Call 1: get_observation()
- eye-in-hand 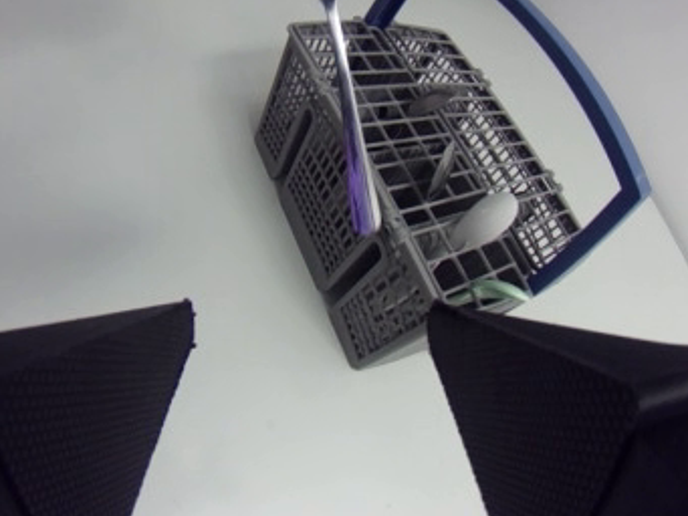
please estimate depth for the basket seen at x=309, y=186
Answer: around 31.5 cm
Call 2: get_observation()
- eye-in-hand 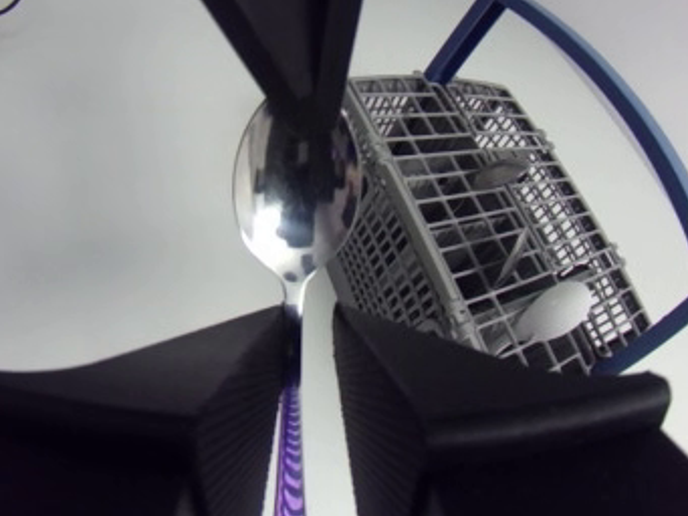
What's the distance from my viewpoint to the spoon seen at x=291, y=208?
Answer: around 10.2 cm
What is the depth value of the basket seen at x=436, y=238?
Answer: around 23.5 cm
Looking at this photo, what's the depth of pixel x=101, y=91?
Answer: around 34.6 cm
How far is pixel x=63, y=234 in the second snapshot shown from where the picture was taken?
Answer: around 27.7 cm
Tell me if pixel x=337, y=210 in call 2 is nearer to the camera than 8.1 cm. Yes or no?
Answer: no
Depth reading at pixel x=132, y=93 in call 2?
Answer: around 35.6 cm
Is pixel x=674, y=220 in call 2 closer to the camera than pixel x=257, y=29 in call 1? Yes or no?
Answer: no
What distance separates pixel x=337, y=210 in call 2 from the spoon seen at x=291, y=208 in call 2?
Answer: around 1.1 cm
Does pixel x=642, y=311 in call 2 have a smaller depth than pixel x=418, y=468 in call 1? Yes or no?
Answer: yes
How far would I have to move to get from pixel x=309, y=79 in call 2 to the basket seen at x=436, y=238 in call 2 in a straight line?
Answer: around 16.2 cm
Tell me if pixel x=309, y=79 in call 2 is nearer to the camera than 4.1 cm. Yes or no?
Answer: no
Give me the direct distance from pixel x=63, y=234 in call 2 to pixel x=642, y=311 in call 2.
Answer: around 39.1 cm
